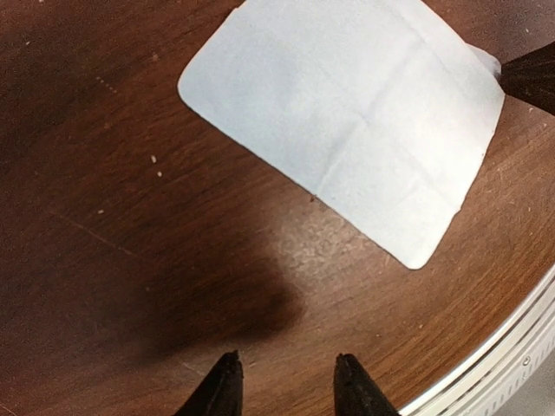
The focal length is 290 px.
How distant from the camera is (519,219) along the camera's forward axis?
0.487ft

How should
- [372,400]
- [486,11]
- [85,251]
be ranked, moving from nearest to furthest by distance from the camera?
[372,400], [85,251], [486,11]

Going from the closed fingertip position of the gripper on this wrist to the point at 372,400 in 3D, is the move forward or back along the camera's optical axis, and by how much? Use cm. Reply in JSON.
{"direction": "back", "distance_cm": 3.1}

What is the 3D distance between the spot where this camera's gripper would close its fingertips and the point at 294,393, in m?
0.051

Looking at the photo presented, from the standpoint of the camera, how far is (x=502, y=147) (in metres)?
0.134

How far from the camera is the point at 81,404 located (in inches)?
4.09

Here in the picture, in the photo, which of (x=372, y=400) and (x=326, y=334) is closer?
(x=372, y=400)

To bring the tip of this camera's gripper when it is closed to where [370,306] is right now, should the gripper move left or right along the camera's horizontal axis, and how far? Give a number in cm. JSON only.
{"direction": "right", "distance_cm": 3.9}

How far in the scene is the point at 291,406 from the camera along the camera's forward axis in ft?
0.428

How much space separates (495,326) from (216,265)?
0.196m

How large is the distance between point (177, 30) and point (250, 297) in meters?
0.108

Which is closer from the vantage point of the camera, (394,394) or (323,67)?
(323,67)

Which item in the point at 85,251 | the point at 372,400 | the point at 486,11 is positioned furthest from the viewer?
the point at 486,11

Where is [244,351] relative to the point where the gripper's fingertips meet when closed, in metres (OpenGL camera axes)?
(-0.019, -0.006, -0.025)

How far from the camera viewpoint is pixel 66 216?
0.090 meters

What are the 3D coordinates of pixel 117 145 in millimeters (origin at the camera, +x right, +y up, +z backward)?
(-60, 26, -91)

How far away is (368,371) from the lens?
0.452ft

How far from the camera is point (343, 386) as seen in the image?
0.241 feet

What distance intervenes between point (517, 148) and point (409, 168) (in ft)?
0.303

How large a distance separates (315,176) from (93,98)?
0.090 meters

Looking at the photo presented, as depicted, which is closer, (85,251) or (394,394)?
(85,251)

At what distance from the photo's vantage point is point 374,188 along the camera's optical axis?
11.8 centimetres

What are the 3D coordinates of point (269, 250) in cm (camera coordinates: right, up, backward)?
(-0.6, -1.3, -11.2)

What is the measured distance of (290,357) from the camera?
0.124 metres

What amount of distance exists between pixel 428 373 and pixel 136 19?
23.9 centimetres

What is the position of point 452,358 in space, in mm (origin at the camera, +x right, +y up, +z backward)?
(110, -94, -156)

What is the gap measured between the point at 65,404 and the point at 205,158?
14.8 cm
